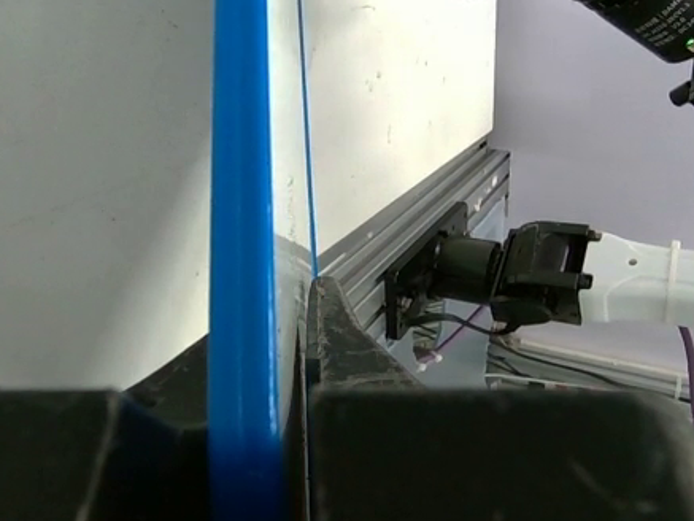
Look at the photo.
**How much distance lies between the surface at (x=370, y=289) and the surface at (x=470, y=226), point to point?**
Roughly 26.0 cm.

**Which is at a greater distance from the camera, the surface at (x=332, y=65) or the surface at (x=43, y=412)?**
It would be the surface at (x=332, y=65).

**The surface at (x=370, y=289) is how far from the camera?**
The depth is 51.1 cm.

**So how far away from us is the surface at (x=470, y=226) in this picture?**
73.1 cm, roughly.

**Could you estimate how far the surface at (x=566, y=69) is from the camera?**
75.4 cm.

